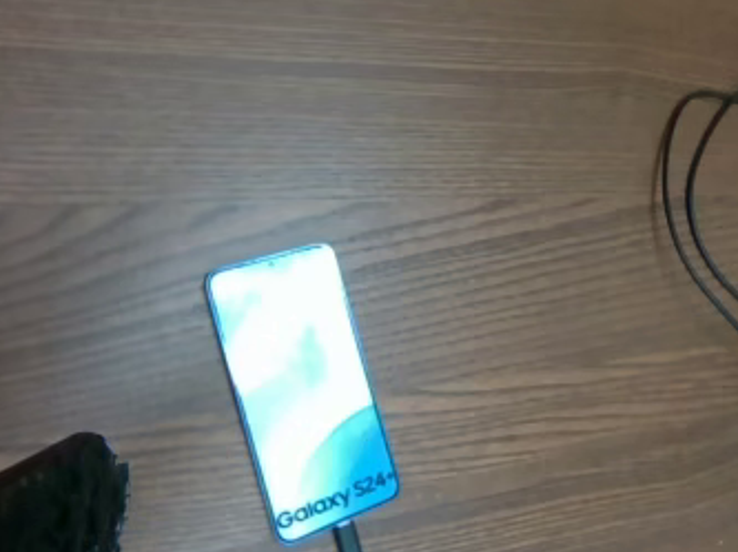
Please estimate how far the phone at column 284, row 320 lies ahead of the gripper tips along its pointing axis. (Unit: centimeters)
Approx. 27.9 centimeters.
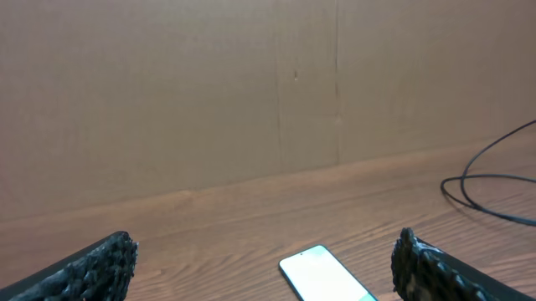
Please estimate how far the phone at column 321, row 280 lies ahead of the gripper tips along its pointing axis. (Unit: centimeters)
Approx. 16.5 centimeters.
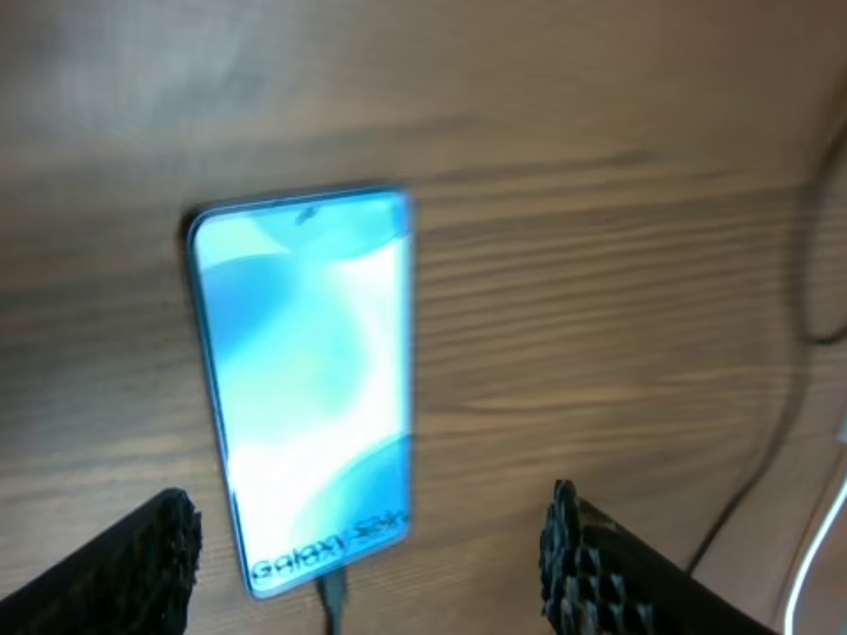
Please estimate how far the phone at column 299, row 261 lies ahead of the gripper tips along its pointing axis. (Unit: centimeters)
Approx. 10.6 centimeters.
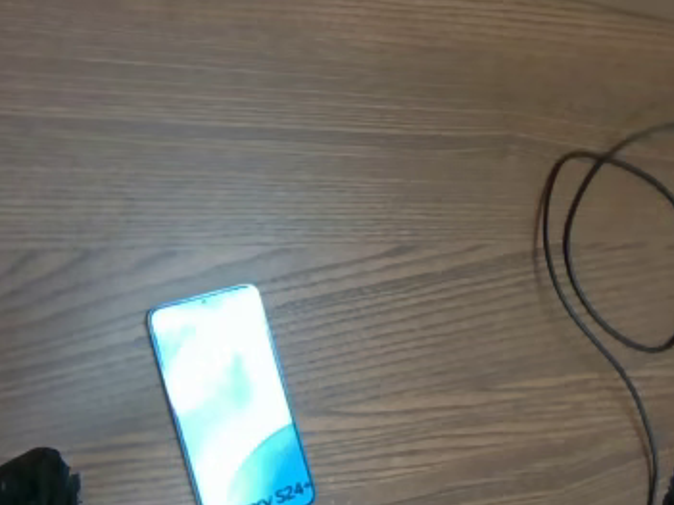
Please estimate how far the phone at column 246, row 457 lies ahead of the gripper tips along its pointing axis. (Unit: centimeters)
Approx. 24.4 centimeters.
